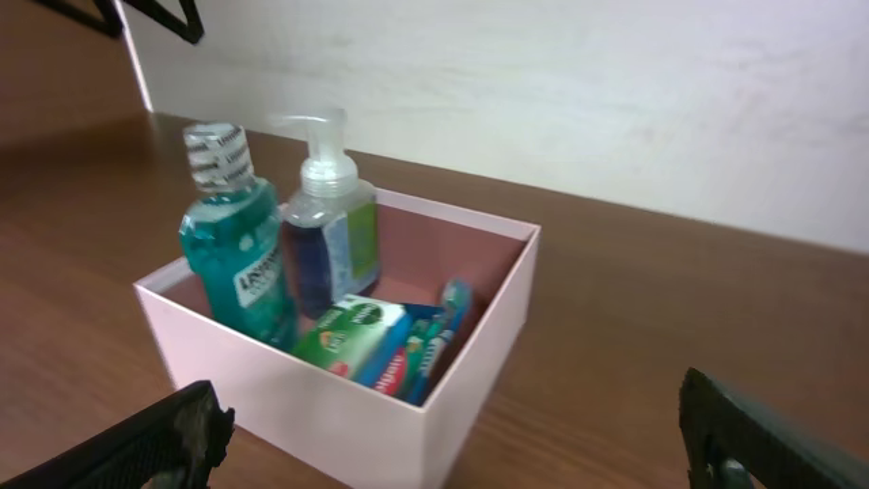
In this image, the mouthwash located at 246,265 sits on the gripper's left.
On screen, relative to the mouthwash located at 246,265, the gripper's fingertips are lower.
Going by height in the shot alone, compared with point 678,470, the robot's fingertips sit higher.
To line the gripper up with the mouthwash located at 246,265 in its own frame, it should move 4.4 inches left and 2.0 inches down.
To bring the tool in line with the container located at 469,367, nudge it right.
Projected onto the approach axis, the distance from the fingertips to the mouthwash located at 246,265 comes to 6.4 inches.
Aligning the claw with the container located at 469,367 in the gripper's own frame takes 0.8 inches right and 3.4 inches down.
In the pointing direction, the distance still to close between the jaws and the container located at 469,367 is 4.5 inches.
